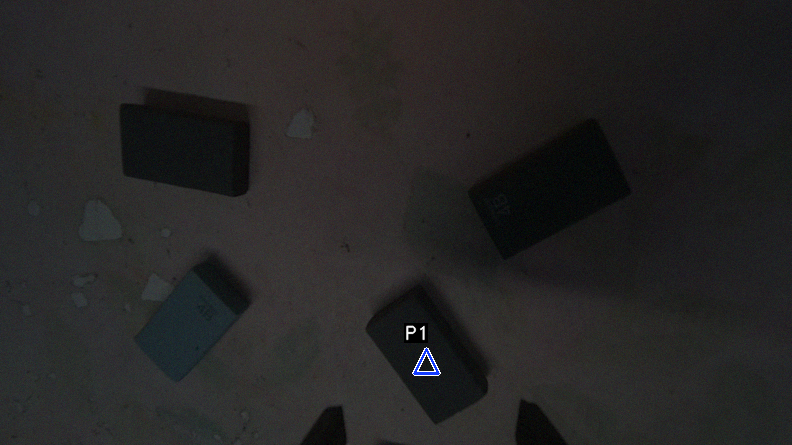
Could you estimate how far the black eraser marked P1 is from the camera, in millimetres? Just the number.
134

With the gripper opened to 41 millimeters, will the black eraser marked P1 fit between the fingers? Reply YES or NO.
YES.

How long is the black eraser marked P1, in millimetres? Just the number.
46

